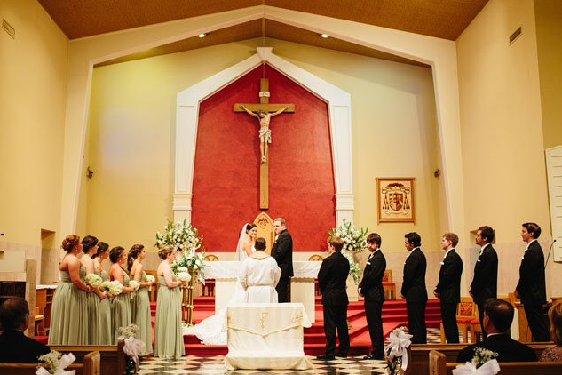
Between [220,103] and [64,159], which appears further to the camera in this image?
[220,103]

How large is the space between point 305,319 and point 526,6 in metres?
5.32

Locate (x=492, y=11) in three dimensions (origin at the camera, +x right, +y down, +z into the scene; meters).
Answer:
(3.34, -2.77, 10.07)

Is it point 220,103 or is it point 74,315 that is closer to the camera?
point 74,315

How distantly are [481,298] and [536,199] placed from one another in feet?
8.46

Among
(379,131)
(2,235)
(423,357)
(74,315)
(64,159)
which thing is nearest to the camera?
(423,357)

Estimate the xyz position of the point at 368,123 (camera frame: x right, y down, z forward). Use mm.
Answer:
(1823, -1336, 13169)

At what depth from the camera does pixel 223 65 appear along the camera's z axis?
43.8ft

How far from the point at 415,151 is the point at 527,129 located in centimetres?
423

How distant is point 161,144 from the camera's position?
12.9 meters

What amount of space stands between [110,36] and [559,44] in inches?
294

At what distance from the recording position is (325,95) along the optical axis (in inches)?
517

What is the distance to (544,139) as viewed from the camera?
8.47 meters

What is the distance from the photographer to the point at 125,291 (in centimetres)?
708

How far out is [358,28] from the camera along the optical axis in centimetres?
1175

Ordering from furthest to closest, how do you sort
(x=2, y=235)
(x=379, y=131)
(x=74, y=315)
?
1. (x=379, y=131)
2. (x=2, y=235)
3. (x=74, y=315)

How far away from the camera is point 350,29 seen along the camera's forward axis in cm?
1176

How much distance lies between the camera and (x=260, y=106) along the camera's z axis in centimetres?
1309

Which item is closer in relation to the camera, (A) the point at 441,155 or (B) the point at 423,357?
(B) the point at 423,357

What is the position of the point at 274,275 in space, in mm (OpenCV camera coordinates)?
(-73, 1021, 7383)

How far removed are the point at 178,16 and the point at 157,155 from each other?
290cm

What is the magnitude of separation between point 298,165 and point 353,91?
1951 millimetres

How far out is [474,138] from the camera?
10863 mm
